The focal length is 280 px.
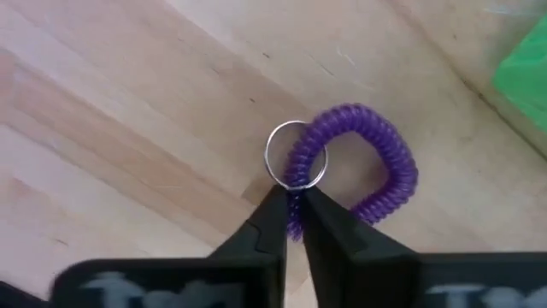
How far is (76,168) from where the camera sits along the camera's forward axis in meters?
0.104

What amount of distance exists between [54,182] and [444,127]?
0.147m

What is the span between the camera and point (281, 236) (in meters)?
0.067

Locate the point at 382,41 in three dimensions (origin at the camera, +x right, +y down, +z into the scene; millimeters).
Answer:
(35, -35, 89)

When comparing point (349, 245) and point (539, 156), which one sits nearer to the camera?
point (349, 245)

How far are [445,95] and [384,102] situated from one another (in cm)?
2.1

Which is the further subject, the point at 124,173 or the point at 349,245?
the point at 124,173

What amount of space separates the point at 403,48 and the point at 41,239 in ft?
0.518

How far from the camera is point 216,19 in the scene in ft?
0.285

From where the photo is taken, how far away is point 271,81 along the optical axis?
93 mm

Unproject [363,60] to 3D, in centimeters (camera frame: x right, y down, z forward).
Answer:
(3.0, -3.0, 9.1)

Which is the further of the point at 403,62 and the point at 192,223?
the point at 192,223

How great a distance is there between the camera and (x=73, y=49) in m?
0.090

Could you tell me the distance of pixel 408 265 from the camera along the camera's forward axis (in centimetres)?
3.9

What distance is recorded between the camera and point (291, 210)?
0.345 ft

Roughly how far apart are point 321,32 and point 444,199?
79 millimetres

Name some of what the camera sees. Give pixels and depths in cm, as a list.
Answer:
- purple keychain (367, 174): 10.4 cm

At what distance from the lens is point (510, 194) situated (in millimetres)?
106
